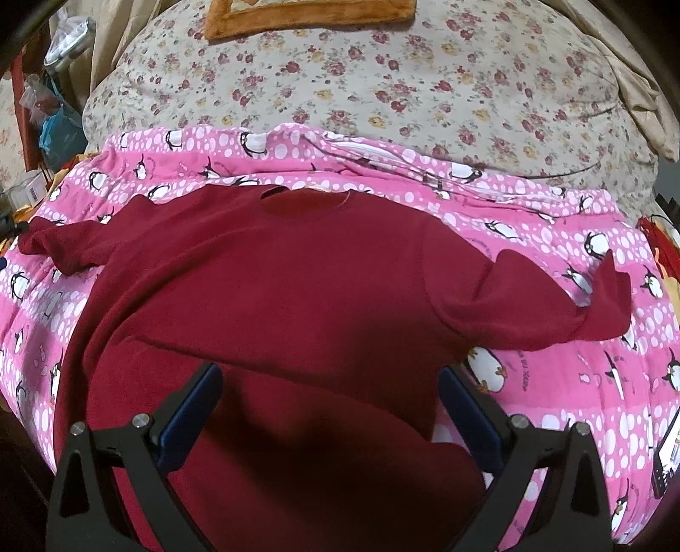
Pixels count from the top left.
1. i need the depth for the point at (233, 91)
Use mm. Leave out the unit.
343
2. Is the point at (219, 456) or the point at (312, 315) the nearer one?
point at (219, 456)
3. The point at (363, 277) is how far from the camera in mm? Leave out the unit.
201
